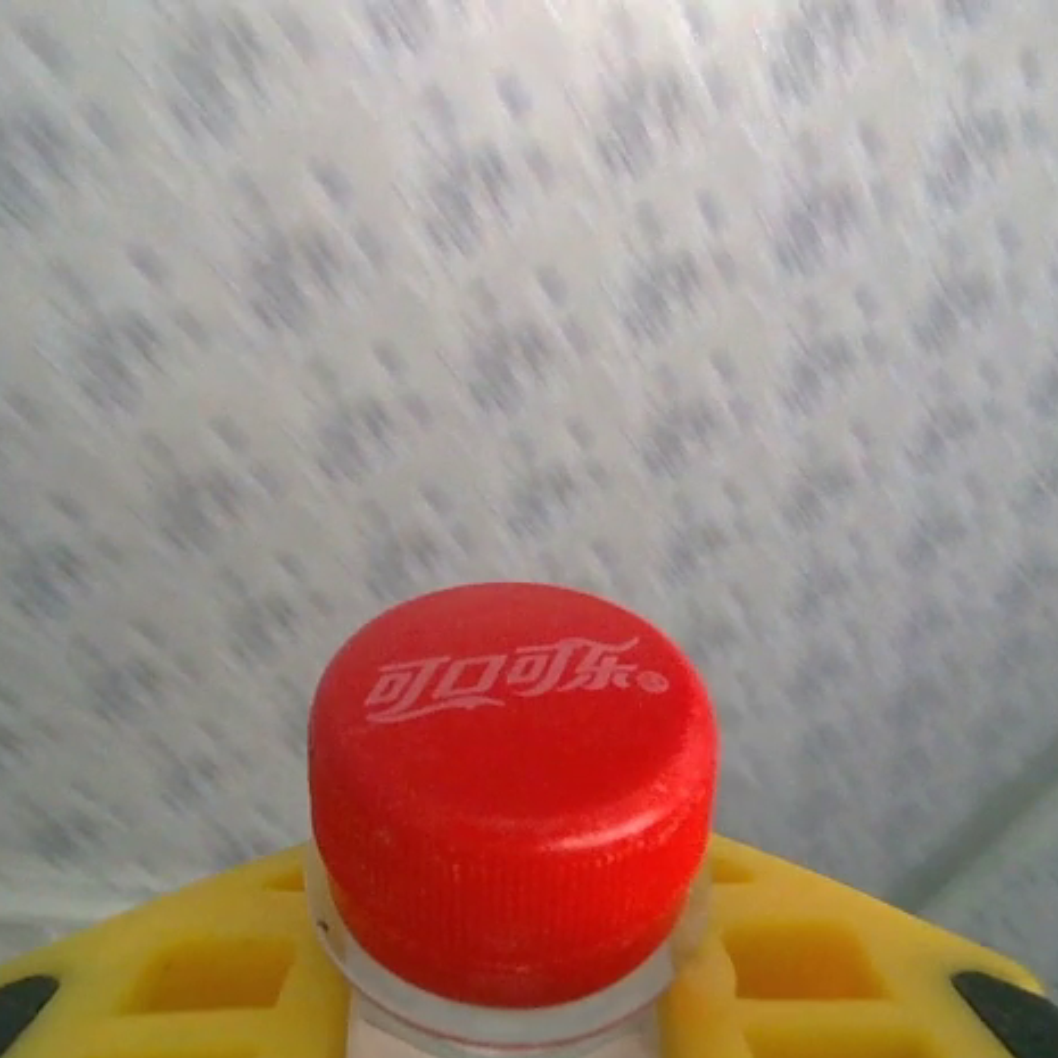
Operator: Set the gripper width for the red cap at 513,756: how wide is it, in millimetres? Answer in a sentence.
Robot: The estimated width of the red cap at 513,756 is 28mm.
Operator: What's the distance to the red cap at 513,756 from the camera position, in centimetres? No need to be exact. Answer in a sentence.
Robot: In this image, the depth of the red cap at 513,756 is roughly 6cm.
